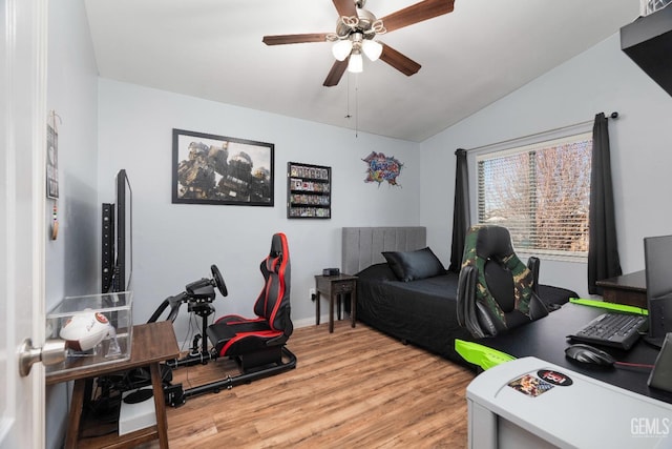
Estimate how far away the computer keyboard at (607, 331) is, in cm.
114.7
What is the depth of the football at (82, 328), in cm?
117.6
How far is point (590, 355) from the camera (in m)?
0.938
